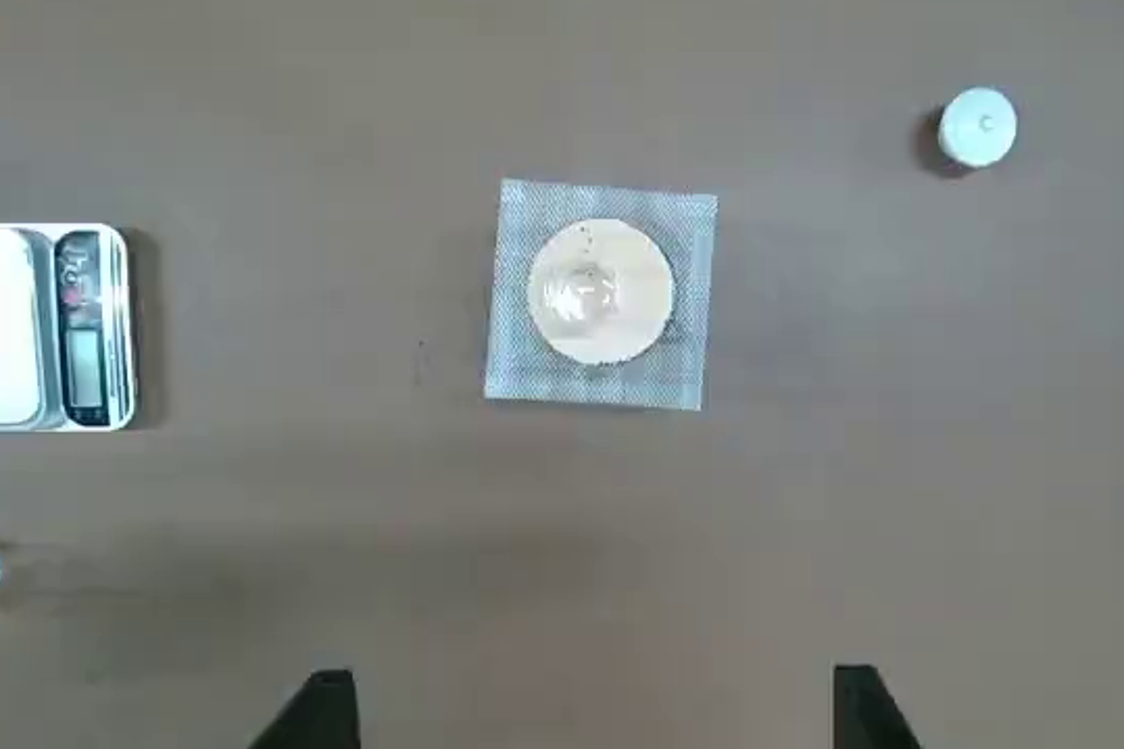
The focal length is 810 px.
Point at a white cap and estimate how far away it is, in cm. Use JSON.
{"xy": [981, 124], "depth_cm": 54.4}
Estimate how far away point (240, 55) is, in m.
0.579
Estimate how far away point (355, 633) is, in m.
0.611
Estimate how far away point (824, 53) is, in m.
0.578
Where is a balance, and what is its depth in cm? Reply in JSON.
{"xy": [53, 280], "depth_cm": 56.9}
